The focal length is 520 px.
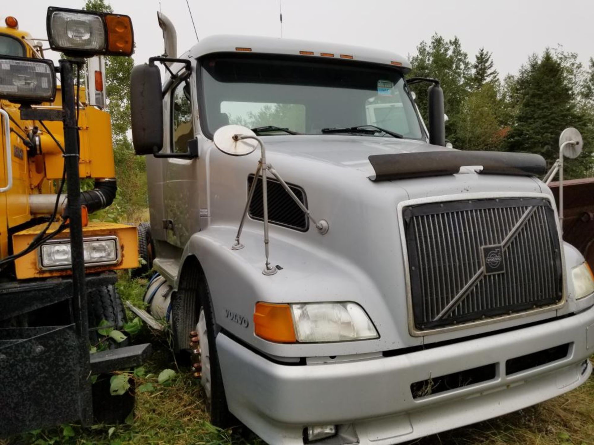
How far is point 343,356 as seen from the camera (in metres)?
2.23

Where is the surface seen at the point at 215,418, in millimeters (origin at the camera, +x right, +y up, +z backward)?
(-458, -1105, -2926)

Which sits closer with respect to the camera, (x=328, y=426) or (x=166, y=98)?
(x=328, y=426)

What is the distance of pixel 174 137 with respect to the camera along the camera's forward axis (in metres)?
4.38

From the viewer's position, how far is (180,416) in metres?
3.31

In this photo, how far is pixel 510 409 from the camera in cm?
258

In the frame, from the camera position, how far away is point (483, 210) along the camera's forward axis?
2561 millimetres

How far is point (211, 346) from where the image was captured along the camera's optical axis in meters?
2.96

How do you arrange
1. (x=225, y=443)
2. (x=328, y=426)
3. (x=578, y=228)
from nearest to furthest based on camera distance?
(x=328, y=426)
(x=225, y=443)
(x=578, y=228)

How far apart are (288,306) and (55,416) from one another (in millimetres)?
1224

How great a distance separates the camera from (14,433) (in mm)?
2381

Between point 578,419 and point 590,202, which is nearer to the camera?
point 578,419

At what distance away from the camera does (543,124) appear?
36031 millimetres

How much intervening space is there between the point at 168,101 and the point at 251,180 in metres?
1.80

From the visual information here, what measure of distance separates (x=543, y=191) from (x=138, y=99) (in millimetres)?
2476

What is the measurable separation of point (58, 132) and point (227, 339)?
2.71m

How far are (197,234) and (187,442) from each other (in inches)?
49.1

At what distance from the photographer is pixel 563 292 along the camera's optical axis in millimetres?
2758

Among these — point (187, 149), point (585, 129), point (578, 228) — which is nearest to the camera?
point (187, 149)

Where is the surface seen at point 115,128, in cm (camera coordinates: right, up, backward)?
(-733, 380, -2094)

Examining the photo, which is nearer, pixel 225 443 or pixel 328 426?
pixel 328 426

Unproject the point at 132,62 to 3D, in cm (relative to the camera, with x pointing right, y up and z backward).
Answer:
(-701, 682, -2209)

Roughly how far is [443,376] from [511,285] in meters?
0.61
